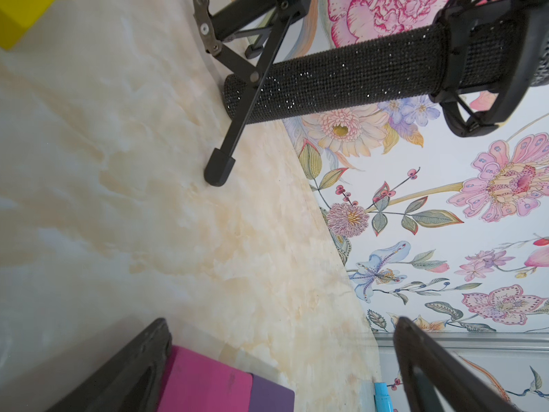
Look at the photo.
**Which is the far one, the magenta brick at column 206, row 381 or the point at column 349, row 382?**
The point at column 349, row 382.

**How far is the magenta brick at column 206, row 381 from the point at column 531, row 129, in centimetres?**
44.7 cm.

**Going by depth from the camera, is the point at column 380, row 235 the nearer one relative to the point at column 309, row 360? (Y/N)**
N.

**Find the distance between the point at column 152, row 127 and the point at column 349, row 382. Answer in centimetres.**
40.6 cm.

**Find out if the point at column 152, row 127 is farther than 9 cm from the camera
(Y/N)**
Y.

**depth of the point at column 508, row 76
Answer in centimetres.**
11.0 cm.

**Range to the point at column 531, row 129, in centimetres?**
29.0 cm.

